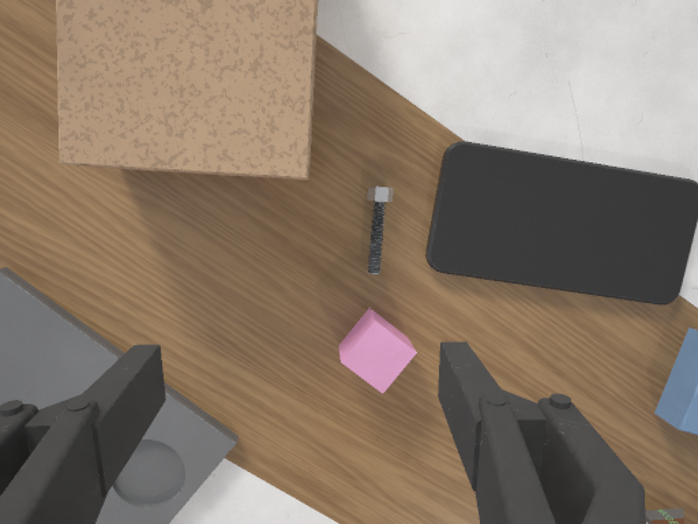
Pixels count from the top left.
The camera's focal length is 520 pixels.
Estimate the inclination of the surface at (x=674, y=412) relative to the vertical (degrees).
~0°

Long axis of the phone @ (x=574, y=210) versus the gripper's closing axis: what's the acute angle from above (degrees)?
~9°

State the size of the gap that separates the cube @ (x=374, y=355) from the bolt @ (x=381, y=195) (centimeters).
~2.2 centimetres

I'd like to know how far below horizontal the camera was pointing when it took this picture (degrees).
~81°

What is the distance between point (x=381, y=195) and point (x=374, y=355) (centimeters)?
~8.8 centimetres

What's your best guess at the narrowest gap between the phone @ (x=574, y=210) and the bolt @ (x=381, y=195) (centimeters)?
~2.5 centimetres

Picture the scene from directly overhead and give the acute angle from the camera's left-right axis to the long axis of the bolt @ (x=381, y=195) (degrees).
~86°

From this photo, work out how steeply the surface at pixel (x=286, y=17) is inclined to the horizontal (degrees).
~0°

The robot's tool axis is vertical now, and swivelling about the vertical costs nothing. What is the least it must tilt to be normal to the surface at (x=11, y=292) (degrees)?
~1°

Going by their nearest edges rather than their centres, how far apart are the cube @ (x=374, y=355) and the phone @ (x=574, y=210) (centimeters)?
~4.1 centimetres

